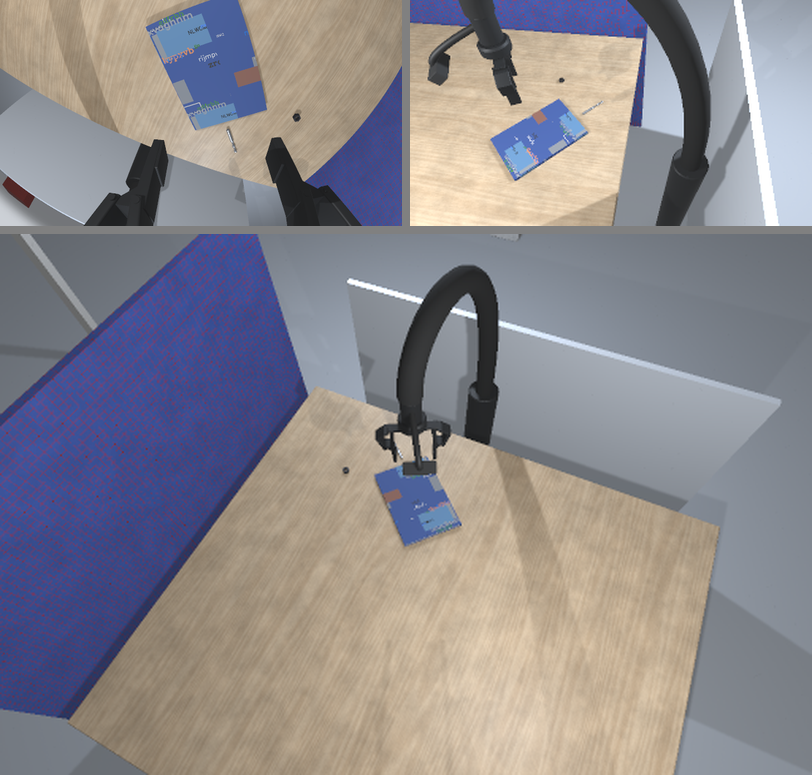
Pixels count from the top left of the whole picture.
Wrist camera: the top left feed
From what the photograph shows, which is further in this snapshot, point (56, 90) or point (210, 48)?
point (56, 90)

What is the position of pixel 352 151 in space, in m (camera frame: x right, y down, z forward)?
(0.478, 0.124, 0.409)

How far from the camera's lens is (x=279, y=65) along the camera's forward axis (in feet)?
0.986

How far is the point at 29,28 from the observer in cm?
24.8

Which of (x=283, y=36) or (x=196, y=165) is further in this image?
(x=196, y=165)

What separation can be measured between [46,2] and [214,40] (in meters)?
0.375

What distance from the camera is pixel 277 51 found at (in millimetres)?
286

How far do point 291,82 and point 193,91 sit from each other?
0.193 metres

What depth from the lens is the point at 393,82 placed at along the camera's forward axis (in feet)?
1.023

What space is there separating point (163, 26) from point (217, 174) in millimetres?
727

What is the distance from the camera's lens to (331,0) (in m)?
0.219

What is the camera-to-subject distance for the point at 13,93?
1088 millimetres

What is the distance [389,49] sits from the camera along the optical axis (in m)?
0.242

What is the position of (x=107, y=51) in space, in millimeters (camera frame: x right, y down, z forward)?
(-177, -118, 293)

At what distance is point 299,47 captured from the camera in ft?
0.912

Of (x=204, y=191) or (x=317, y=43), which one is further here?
(x=204, y=191)

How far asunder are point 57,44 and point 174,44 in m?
0.270

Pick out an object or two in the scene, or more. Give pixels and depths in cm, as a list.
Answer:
- nut [297, 118]: 35.8 cm
- book [210, 62]: 29.4 cm
